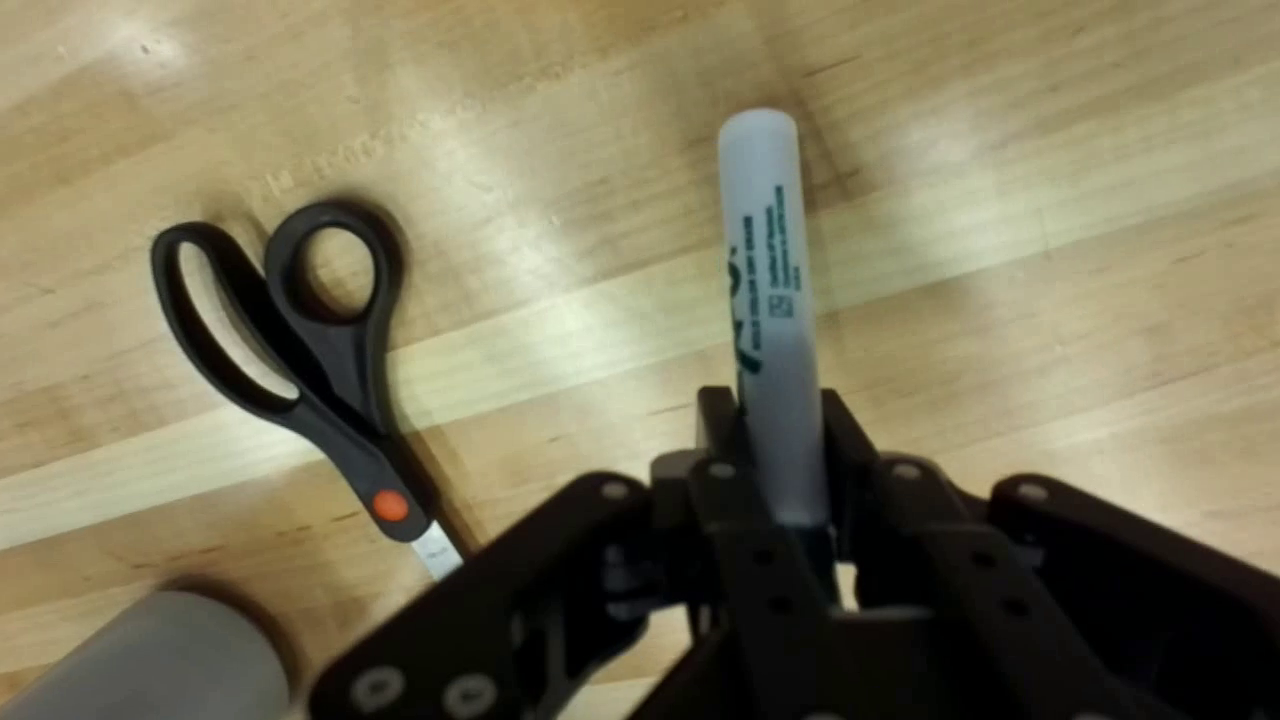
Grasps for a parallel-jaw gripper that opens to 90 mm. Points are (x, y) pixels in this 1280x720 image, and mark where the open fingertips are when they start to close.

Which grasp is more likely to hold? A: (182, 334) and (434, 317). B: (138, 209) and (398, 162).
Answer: A

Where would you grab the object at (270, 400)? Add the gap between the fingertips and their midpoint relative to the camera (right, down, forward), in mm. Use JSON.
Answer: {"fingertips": [[199, 381], [425, 376]], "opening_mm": 79, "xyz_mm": [-102, 6, 226]}

